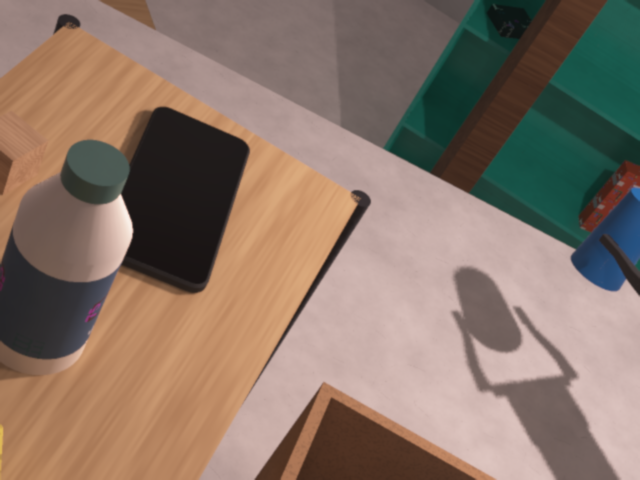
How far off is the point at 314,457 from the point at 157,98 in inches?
14.30

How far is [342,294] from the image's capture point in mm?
1321

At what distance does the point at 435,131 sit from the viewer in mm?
2370

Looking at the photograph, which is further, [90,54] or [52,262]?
[90,54]

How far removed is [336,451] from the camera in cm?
95.3

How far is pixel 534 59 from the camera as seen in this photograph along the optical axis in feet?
6.484

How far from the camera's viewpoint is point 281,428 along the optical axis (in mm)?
1153

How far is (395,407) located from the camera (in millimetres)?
1236

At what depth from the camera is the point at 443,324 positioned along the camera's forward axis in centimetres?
135.7

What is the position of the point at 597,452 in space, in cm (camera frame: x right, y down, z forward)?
(33.2, 25.5, 131.9)

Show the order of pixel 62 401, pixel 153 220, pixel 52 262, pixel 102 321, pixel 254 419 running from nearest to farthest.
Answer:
pixel 52 262 < pixel 62 401 < pixel 102 321 < pixel 153 220 < pixel 254 419

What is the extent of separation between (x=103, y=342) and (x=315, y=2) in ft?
8.324

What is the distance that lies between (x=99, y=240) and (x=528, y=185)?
1934mm

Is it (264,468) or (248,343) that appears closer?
(248,343)

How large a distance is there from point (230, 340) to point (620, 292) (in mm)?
1006

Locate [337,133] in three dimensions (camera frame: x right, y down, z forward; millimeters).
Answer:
(24, -148, 1525)

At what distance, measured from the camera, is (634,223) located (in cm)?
119.8
